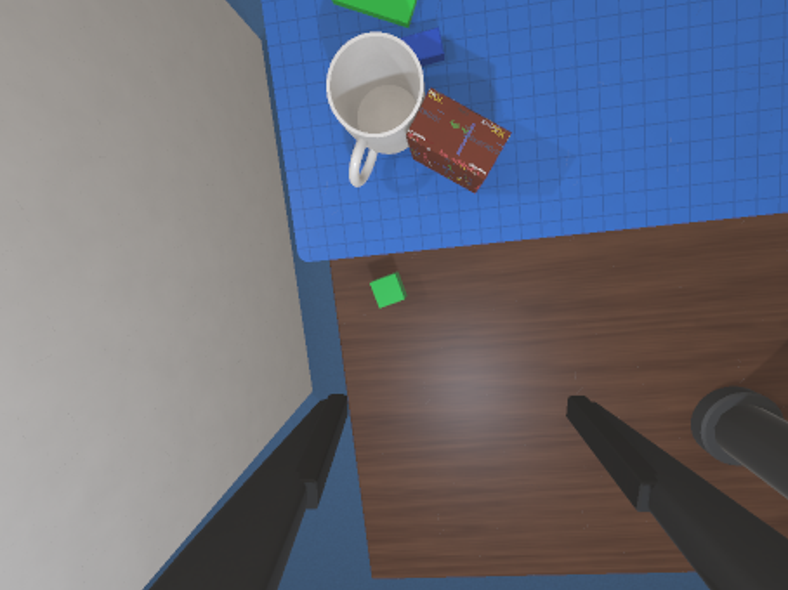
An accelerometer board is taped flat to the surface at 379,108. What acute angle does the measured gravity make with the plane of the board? roughly 90°
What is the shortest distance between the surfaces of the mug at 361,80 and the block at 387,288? roughly 10.1 centimeters
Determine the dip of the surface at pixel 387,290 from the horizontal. roughly 1°
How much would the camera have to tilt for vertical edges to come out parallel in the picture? roughly 79°
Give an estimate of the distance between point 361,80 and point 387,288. roughly 22.2 centimeters
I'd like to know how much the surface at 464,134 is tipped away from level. roughly 0°
